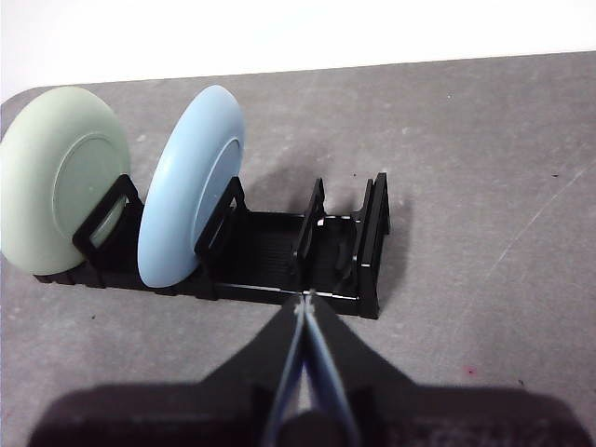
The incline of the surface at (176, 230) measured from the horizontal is 76°.
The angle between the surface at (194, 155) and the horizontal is 83°.
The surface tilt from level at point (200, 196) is 68°.
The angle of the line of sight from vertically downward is 45°.
